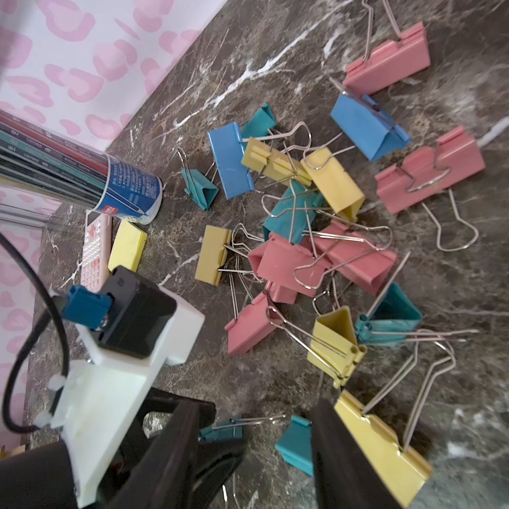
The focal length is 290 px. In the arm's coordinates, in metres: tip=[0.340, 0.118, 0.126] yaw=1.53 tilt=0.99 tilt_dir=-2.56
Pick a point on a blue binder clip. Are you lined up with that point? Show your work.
Blue binder clip: at (225, 136)
Where the gripper would land if lowered straight down: (373, 384)
Gap right in the image ≈ -0.073 m
Gap up in the image ≈ 0.168 m
Image right, in the arm's axes = (cos(yaw), sin(yaw)) = (cos(1.53), sin(1.53)) = (0.041, 0.999)
Image up, in the arm's axes = (-sin(yaw), cos(yaw)) = (-0.999, 0.041)
Move = gap right × image right + gap up × image up = -0.073 × (0.041, 0.999) + 0.168 × (-0.999, 0.041) = (-0.171, -0.066) m
New position = tip + move = (0.340, 0.118) + (-0.171, -0.066) = (0.169, 0.052) m
Distance to move = √((-0.171)² + (-0.066)²) = 0.183 m
Lined up (within 0.02 m)? 0.183 ≥ 0.02, so no
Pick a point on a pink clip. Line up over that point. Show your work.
Pink clip: at (429, 170)
Where the gripper would land if lowered straight down: (373, 384)
Gap right in the image ≈ 0.052 m
Gap up in the image ≈ 0.108 m
Image right, in the arm's axes = (cos(yaw), sin(yaw)) = (cos(1.53), sin(1.53)) = (0.041, 0.999)
Image up, in the arm's axes = (-sin(yaw), cos(yaw)) = (-0.999, 0.041)
Move = gap right × image right + gap up × image up = 0.052 × (0.041, 0.999) + 0.108 × (-0.999, 0.041) = (-0.106, 0.056) m
New position = tip + move = (0.340, 0.118) + (-0.106, 0.056) = (0.234, 0.174) m
Distance to move = √((-0.106)² + 0.056²) = 0.120 m
Already lined up (within 0.02 m)? 0.120 ≥ 0.02, so no
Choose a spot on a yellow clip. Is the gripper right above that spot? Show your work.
Yellow clip: at (216, 236)
Where the gripper would land if lowered straight down: (373, 384)
Gap right in the image ≈ -0.123 m
Gap up in the image ≈ 0.113 m
Image right, in the arm's axes = (cos(yaw), sin(yaw)) = (cos(1.53), sin(1.53)) = (0.041, 0.999)
Image up, in the arm's axes = (-sin(yaw), cos(yaw)) = (-0.999, 0.041)
Move = gap right × image right + gap up × image up = -0.123 × (0.041, 0.999) + 0.113 × (-0.999, 0.041) = (-0.118, -0.118) m
New position = tip + move = (0.340, 0.118) + (-0.118, -0.118) = (0.222, 0.000) m
Distance to move = √((-0.118)² + (-0.118)²) = 0.167 m
Lined up (within 0.02 m)? 0.167 ≥ 0.02, so no
